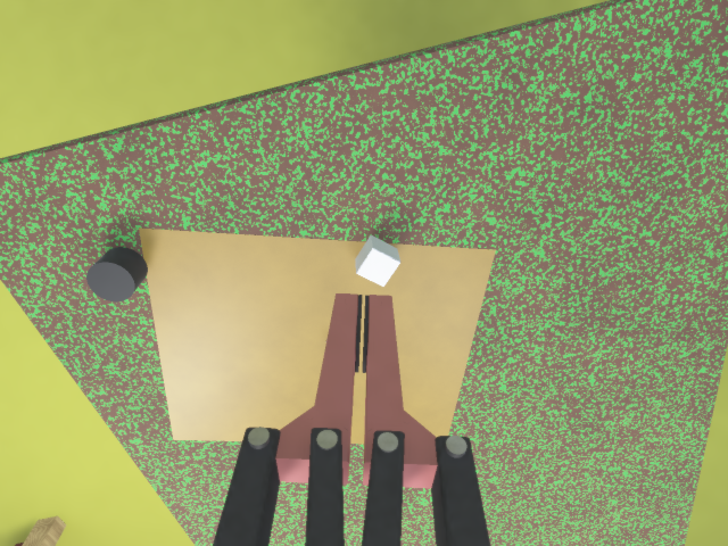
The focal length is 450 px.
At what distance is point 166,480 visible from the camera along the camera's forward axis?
52.1cm

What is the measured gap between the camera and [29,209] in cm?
35.8

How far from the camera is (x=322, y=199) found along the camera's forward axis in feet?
1.20

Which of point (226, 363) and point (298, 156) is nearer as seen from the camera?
point (298, 156)

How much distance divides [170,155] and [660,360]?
0.51m

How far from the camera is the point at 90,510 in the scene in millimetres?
1579

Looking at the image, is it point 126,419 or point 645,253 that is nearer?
point 645,253

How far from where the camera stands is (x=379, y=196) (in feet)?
1.20

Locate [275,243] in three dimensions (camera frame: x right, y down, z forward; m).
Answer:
(-0.076, -0.025, 0.383)

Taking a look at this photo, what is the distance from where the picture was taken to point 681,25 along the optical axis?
31.7 cm

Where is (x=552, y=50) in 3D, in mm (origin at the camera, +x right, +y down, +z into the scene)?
(136, -160, 321)

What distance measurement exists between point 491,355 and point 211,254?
290 millimetres

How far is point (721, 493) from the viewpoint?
67.68 inches

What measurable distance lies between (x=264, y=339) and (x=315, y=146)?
0.633 ft

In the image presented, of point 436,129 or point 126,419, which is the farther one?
point 126,419

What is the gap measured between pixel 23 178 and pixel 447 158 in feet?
1.09

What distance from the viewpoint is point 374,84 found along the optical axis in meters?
0.33
